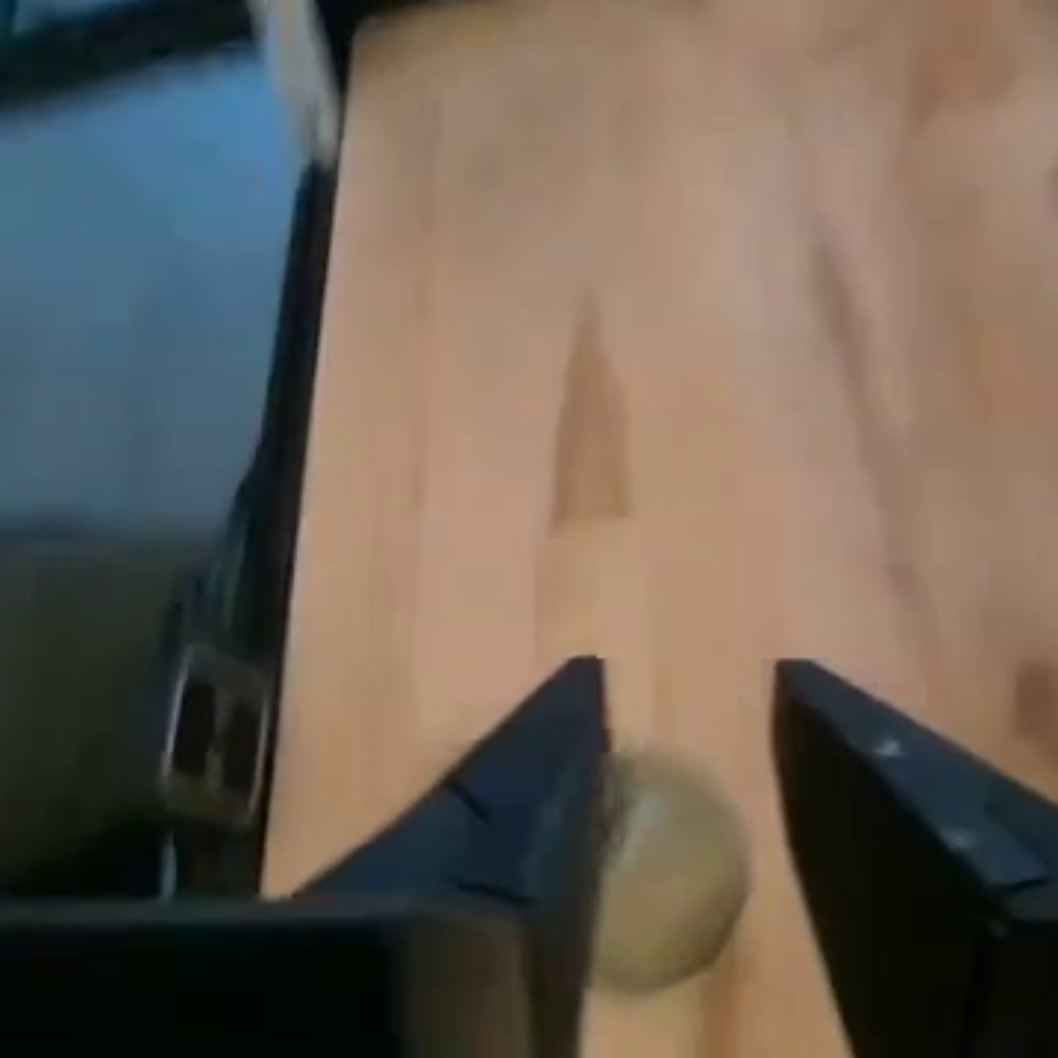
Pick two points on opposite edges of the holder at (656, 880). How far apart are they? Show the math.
True size ≈ 6.3 cm
Edges: (664, 987), (687, 765)
Size in the image = √((687 − 664)² + (987 − 765)²) = 223 px
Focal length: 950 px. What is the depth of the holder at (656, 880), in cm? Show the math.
Distance = focal length × true size ÷ size in the image = 950 × 6.3 ÷ 223 = 26.8 cm
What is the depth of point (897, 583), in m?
0.307
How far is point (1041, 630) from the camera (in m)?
0.290
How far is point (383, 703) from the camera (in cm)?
32.7
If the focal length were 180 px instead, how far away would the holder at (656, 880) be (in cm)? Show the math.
Distance = focal length × true size ÷ size in the image = 180 × 6.3 ÷ 223 = 5.1 cm
